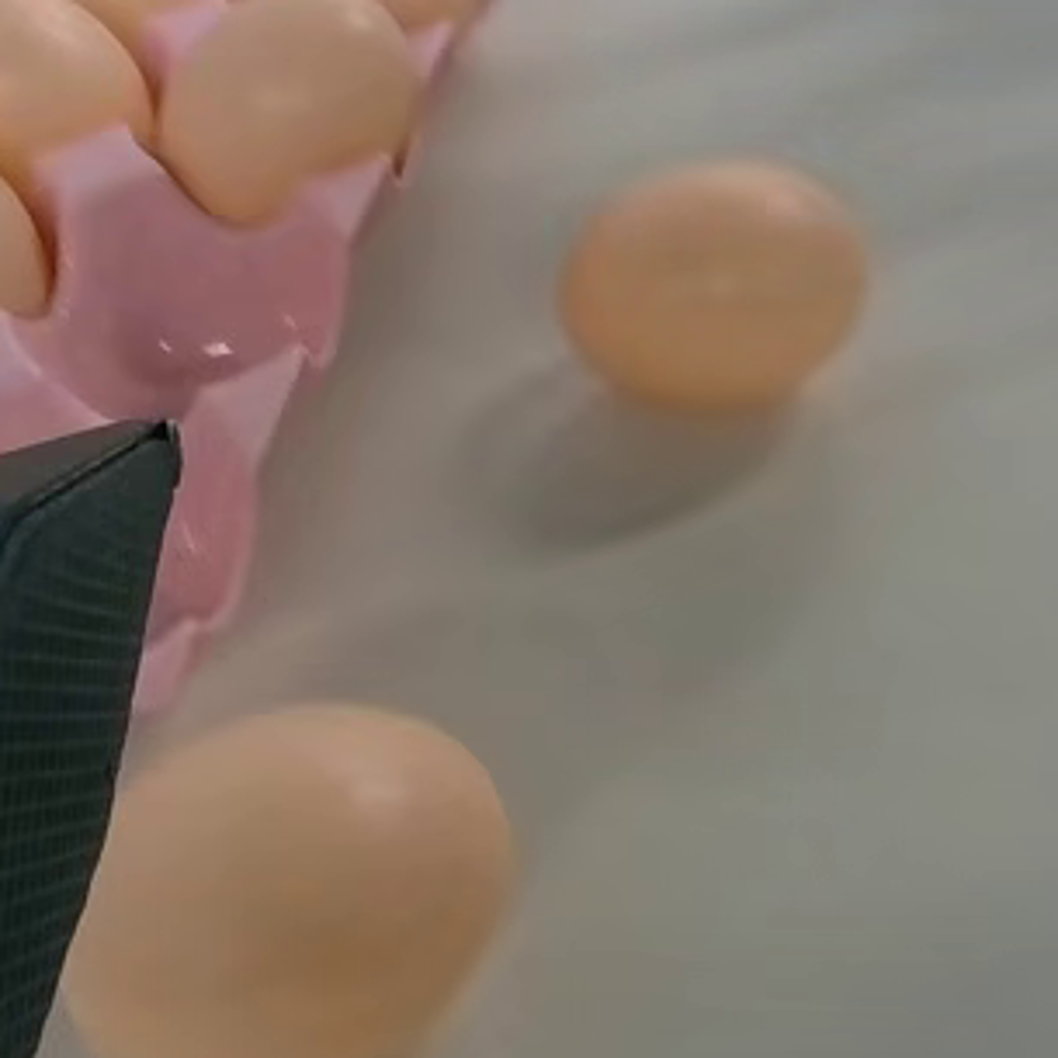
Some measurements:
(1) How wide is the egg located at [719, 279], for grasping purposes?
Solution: 0.046 m
